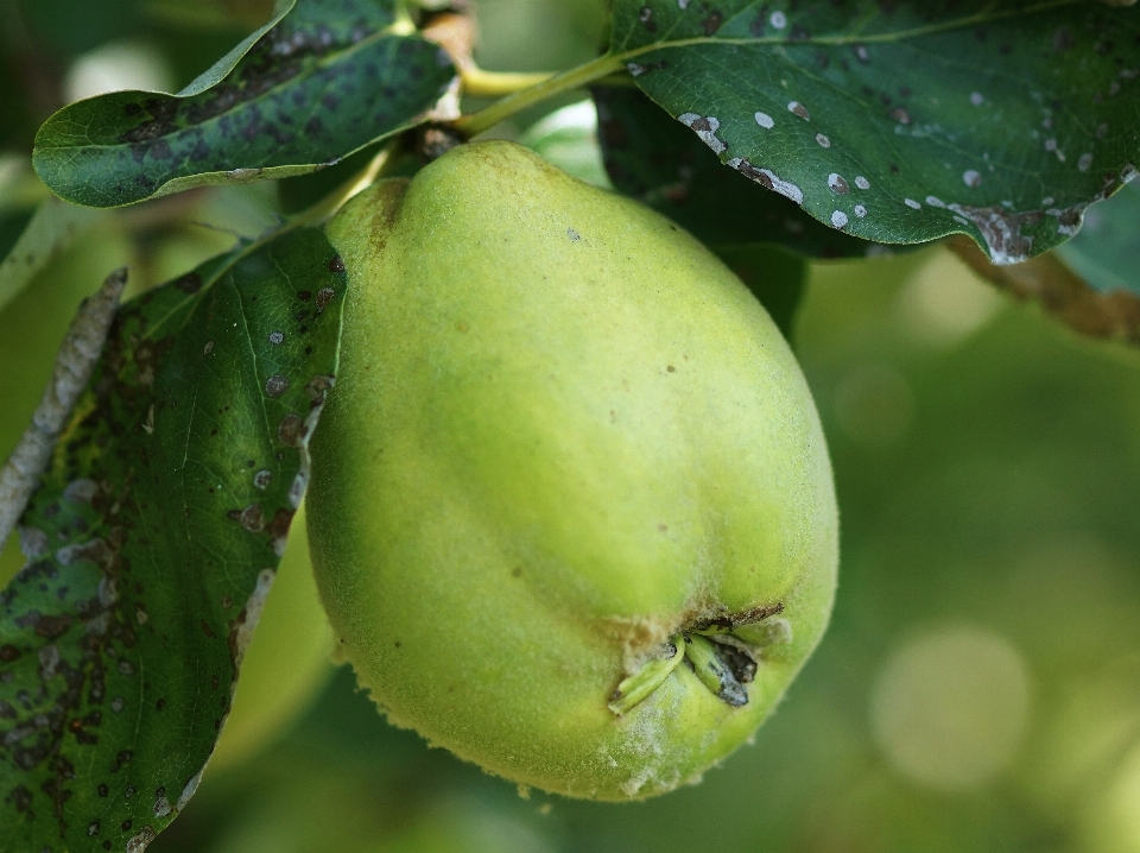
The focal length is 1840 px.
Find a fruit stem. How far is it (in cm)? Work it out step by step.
Location: (536, 95)
Edge pixels: (456, 130), (619, 59)
Apparent size = sqrt((619 - 456)^2 + (130 - 59)^2) = 178 px
Real size: about 2.6 cm
Distance from the camera = focal length * real size / apparent size = 1840 * 2.6 / 178 = 26.9 cm
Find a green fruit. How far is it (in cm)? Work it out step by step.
Location: (565, 479)
Edge pixels: (451, 151), (665, 788)
Apparent size = sqrt((665 - 451)^2 + (788 - 151)^2) = 672 px
Real size: about 8.6 cm
Distance from the camera = focal length * real size / apparent size = 1840 * 8.6 / 672 = 23.5 cm
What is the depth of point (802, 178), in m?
0.254
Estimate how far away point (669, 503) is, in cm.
23.1
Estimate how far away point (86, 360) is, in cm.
26.8
